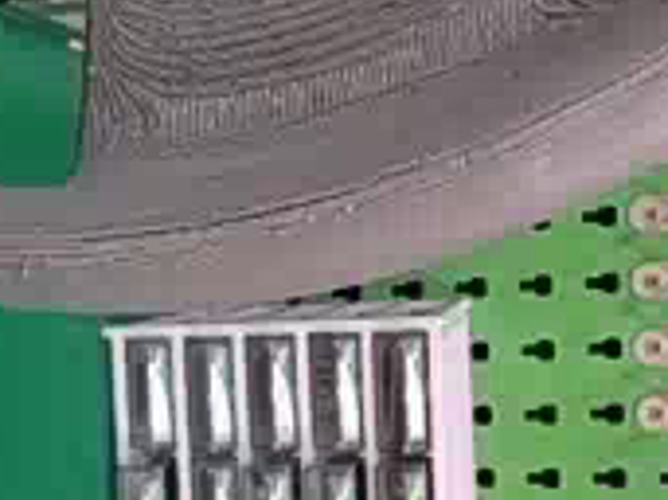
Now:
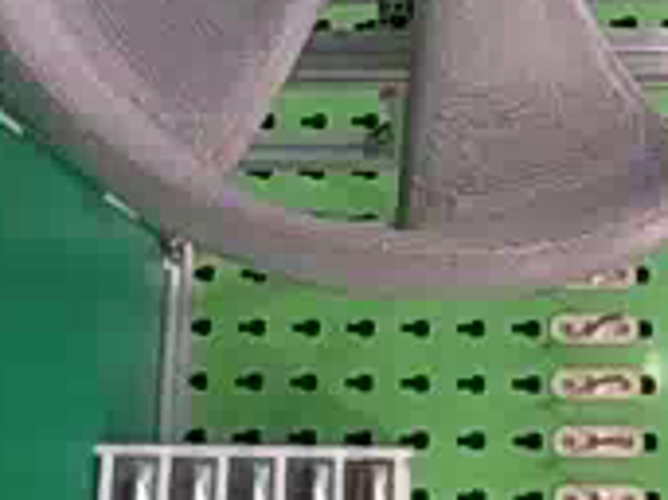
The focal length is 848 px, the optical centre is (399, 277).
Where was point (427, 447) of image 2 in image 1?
[486, 295]
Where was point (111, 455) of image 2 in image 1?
[121, 338]
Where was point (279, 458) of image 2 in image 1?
[299, 334]
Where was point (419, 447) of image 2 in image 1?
[477, 295]
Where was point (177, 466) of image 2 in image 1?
[190, 348]
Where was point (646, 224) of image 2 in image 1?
[573, 158]
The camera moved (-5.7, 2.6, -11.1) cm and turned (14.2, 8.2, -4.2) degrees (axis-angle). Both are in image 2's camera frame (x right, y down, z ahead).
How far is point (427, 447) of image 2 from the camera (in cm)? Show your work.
In image 1: (486, 295)
Lens distortion: small
Without the rotation = (486, 295) rotated by (-14.2, -8.2, 4.2) degrees = (355, 513)
Parallax in x = 355 - 427 = -72 px
Pixels from centre = 355 - 399 = -44 px
Depth = (focal length * move right - pixels from centre * move ahead) / parallax = (848 * (-5.7) - (-44) * (-11.1)) / (-72) = (-4833.6 - 488.4) / (-72) = -5322 / (-72) = 73.9 cm
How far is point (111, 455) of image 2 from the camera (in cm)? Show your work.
In image 1: (121, 338)
Lens distortion: small
Without the rotation = (121, 338) rotated by (-14.2, -8.2, 4.2) degrees = (-52, 541)
Parallax in x = -52 - 111 = -163 px
Pixels from centre = -52 - 399 = -451 px
Depth = (focal length * move right - pixels from centre * move ahead) / parallax = (848 * (-5.7) - (-451) * (-11.1)) / (-163) = (-4833.6 - 5006.1) / (-163) = -9839.7 / (-163) = 60.4 cm
